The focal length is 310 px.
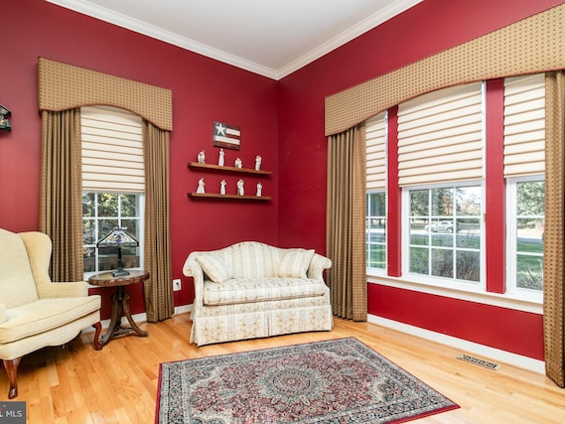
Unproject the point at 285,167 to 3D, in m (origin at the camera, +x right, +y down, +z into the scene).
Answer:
(0.04, -0.65, 4.53)

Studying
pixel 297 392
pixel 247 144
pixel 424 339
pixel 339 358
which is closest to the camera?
pixel 297 392

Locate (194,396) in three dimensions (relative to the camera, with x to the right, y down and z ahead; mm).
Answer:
(-560, 1166, 1948)

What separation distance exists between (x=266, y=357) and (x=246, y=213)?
2.20 metres

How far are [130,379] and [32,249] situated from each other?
4.90 ft

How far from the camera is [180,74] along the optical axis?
374 cm

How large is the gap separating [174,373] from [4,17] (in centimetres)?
338

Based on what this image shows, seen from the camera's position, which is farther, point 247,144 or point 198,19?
point 247,144

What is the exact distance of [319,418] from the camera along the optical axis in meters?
1.75

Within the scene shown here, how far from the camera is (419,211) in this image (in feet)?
10.4

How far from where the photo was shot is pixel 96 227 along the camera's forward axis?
326 centimetres

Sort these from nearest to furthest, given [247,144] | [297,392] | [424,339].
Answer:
[297,392] → [424,339] → [247,144]

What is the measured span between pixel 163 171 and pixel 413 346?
311 centimetres

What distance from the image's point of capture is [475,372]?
7.60ft

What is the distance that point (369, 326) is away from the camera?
10.8ft

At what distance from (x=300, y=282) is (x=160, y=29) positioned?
3212mm

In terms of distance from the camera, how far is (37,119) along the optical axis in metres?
2.84

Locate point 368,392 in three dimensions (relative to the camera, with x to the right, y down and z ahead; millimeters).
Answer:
(554, 1164, 2016)

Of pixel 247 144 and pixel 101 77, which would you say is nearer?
pixel 101 77

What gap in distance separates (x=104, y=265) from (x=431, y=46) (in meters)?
3.93

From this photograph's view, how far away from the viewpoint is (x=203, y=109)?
12.9 ft

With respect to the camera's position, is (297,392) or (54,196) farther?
(54,196)

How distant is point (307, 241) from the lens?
13.8 ft
